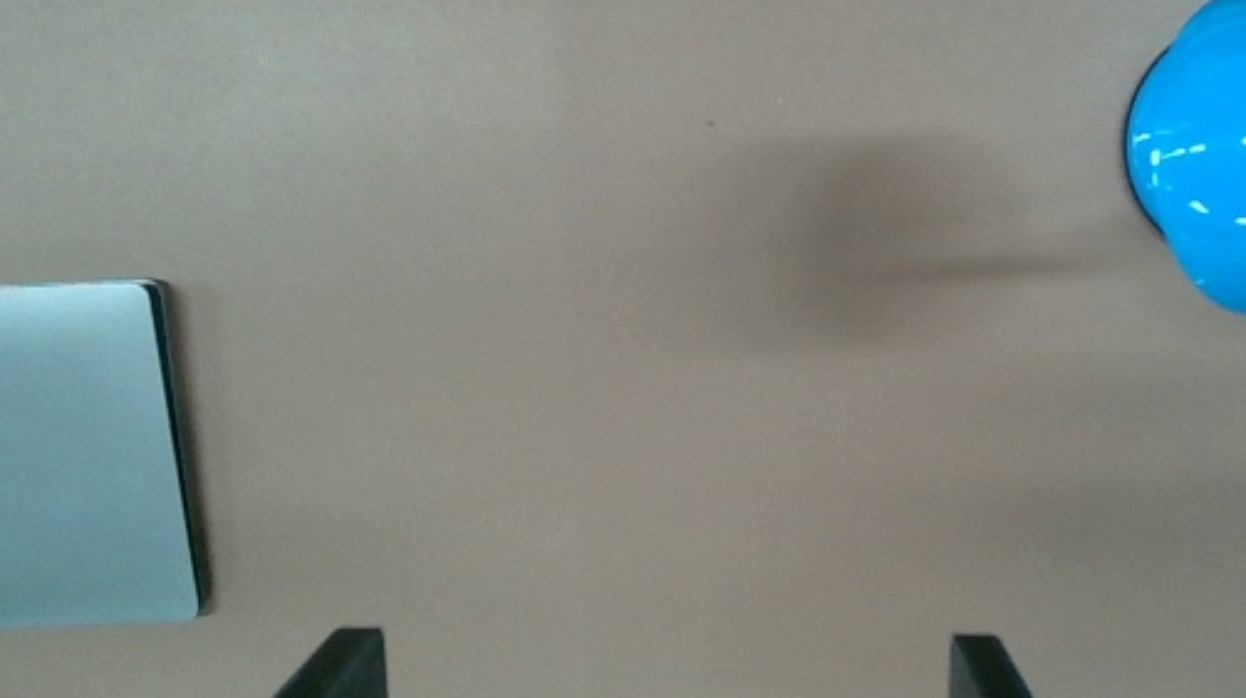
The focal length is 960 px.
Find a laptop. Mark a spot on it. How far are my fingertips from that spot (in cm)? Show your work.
Where the fingertips would meet: at (676, 654), depth: about 16.4 cm
Laptop: at (70, 525), depth: about 57.9 cm
Ahead = object depth - fingertip depth = 57.9 - 16.4 = 41.5 cm
Right of the fingertips: about -39.7 cm
Down from the fingertips: about 7.5 cm
Straight-line distance = sqrt(ahead^2 + right^2 + down^2) = sqrt(41.5^2 + (-39.7)^2 + 7.5^2) = 57.9 cm
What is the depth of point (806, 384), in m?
0.58
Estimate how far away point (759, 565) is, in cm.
59.2
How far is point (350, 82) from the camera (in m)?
0.55
